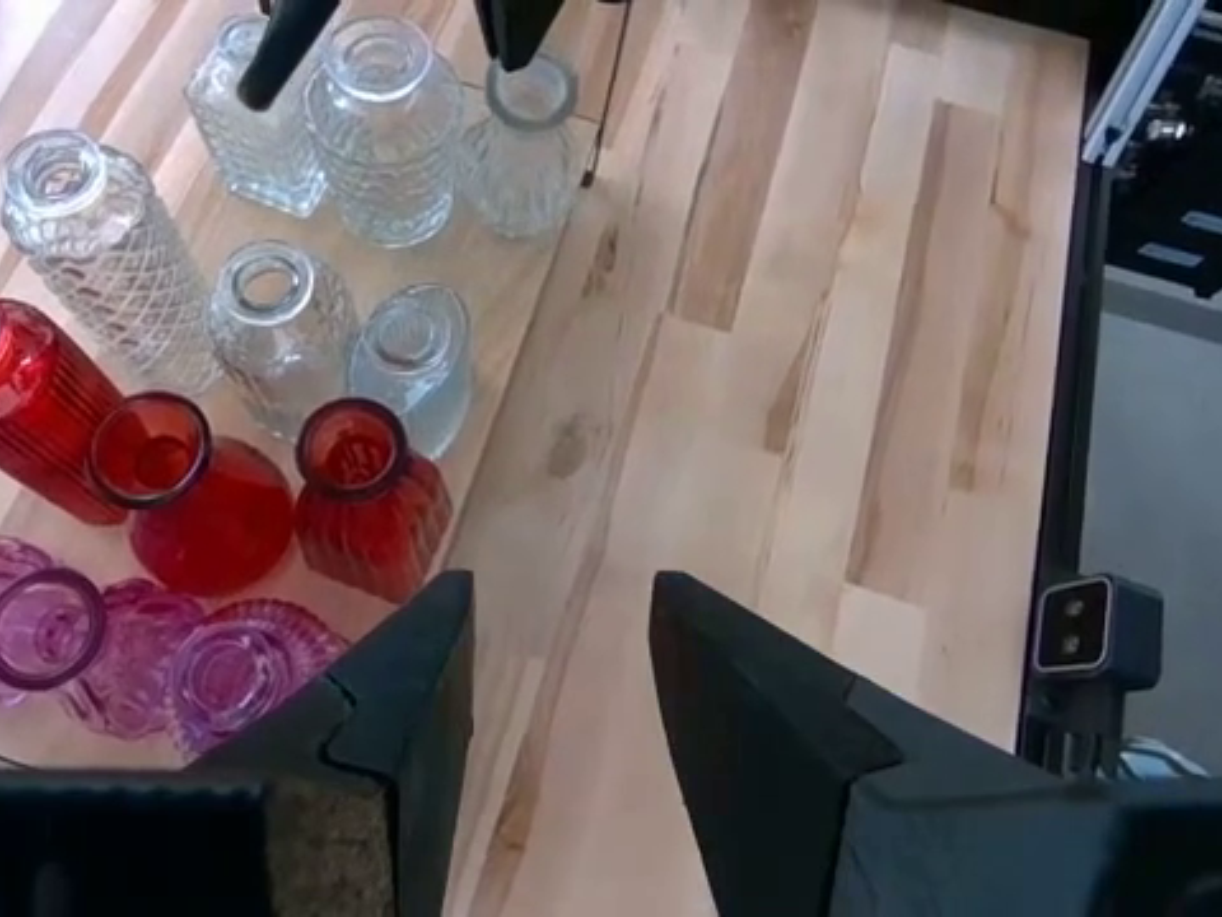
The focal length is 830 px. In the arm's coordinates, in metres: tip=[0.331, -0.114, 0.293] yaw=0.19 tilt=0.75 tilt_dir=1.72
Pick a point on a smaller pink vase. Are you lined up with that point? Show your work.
Smaller pink vase: pixel (266, 648)
Spot straight below the gripper: (500, 760)
Error right in the image ≈ -0.075 m
Error up in the image ≈ 0.022 m
Image right, in the arm's axes = (cos(yaw), sin(yaw)) = (cos(0.19), sin(0.19)) = (0.982, 0.189)
Image up, in the arm's axes = (-sin(yaw), cos(yaw)) = (-0.189, 0.982)
Move = error right × image right + error up × image up = -0.075 × (0.982, 0.189) + 0.022 × (-0.189, 0.982) = (-0.078, 0.007) m
Goal = tip + move = (0.331, -0.114) + (-0.078, 0.007) = (0.253, -0.107) m
Length of the move = √((-0.078)² + 0.007²) = 0.078 m
Lined up (within 0.02 m)? 0.078 ≥ 0.02, so no
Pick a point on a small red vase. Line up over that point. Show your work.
Small red vase: pixel (202, 487)
Spot straight below the gripper: (500, 760)
Error right in the image ≈ -0.112 m
Error up in the image ≈ 0.086 m
Image right, in the arm's axes = (cos(yaw), sin(yaw)) = (cos(0.19), sin(0.19)) = (0.982, 0.189)
Image up, in the arm's axes = (-sin(yaw), cos(yaw)) = (-0.189, 0.982)
Move = error right × image right + error up × image up = -0.112 × (0.982, 0.189) + 0.086 × (-0.189, 0.982) = (-0.126, 0.063) m
Goal = tip + move = (0.331, -0.114) + (-0.126, 0.063) = (0.205, -0.051) m
Length of the move = √((-0.126)² + 0.063²) = 0.141 m
Lined up already (within 0.02 m)? 0.141 ≥ 0.02, so no
